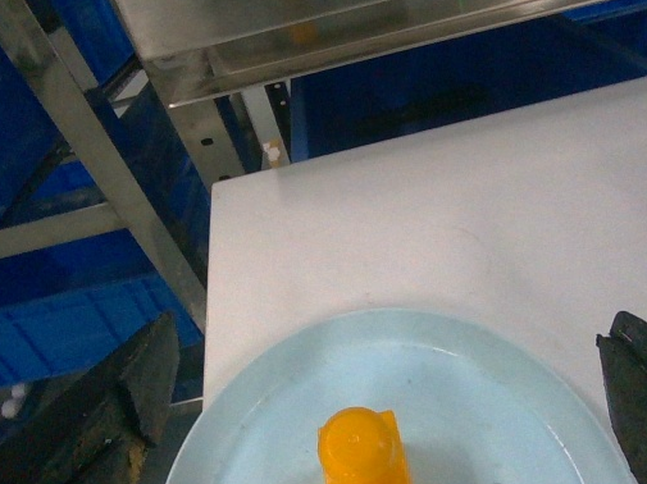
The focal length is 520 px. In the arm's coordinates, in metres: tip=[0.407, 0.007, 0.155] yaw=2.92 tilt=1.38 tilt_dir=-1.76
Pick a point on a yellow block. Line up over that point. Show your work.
Yellow block: at (368, 467)
Where the gripper would land: below the picture
Gap right in the picture ≈ -0.018 m
Gap up in the picture ≈ 0.011 m
Picture right, in the arm's axes = (cos(yaw), sin(yaw)) = (cos(2.92), sin(2.92)) = (-0.976, 0.220)
Picture up, in the arm's axes = (-sin(yaw), cos(yaw)) = (-0.220, -0.976)
Move = gap right * picture right + gap up * picture up = -0.018 * (-0.976, 0.220) + 0.011 * (-0.220, -0.976) = (0.015, -0.015) m
Target = tip + move = (0.407, 0.007) + (0.015, -0.015) = (0.422, -0.008) m
Length of the move = sqrt(0.015^2 + (-0.015)^2) = 0.021 m
Lined up before moving (within 0.02 m)? 0.021 >= 0.02, so no
